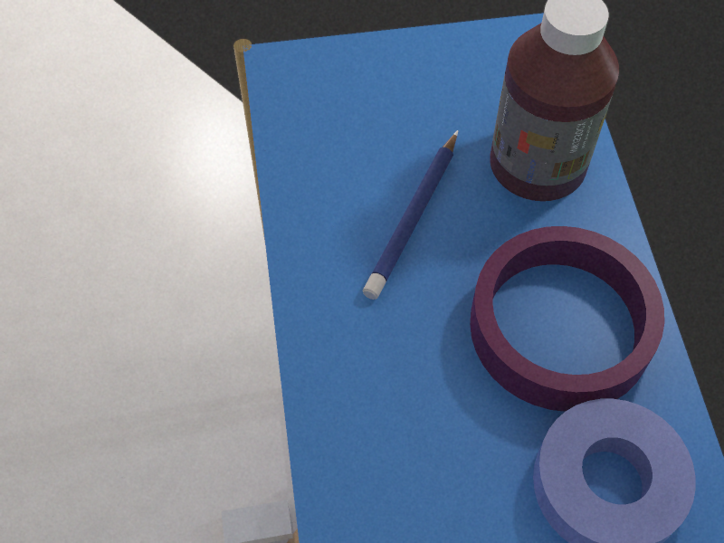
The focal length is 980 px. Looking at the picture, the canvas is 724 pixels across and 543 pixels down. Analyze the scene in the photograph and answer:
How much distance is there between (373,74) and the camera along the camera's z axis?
0.59 m

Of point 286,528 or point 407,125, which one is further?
point 286,528

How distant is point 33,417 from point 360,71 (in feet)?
2.08

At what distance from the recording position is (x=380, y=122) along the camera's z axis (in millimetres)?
576

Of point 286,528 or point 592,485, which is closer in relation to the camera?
point 592,485

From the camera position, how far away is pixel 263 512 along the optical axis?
974 mm

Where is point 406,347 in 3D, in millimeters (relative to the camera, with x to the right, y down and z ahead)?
(23, 39, 500)

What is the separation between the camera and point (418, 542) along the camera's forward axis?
1.474 ft

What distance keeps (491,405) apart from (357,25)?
2.00 m

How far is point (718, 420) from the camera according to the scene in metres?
1.85

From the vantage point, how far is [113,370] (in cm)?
107.3

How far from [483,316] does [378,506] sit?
0.345ft

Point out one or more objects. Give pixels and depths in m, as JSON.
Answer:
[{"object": "pen", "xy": [409, 220], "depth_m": 0.530}, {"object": "bottle", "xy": [554, 101], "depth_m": 0.477}]

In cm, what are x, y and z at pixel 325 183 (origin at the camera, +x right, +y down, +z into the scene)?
(-2.1, -5.0, 55.3)

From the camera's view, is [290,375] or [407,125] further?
[407,125]

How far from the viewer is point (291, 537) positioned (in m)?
0.97

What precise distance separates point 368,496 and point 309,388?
6.2 cm

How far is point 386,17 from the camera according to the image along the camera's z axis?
238.6 cm
